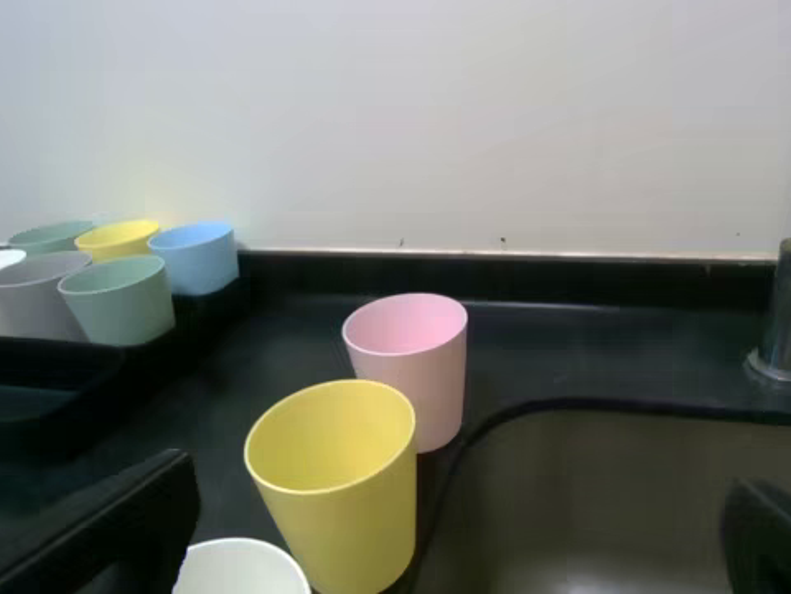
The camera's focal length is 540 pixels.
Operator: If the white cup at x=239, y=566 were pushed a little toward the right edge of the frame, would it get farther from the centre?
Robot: no
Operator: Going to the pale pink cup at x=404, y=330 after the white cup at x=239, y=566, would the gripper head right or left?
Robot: right
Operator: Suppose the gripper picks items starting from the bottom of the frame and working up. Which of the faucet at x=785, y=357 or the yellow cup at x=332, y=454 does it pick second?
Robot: the faucet
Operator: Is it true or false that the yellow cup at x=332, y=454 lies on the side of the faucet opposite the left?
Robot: false
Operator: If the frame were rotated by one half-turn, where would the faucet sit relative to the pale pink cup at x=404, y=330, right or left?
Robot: left
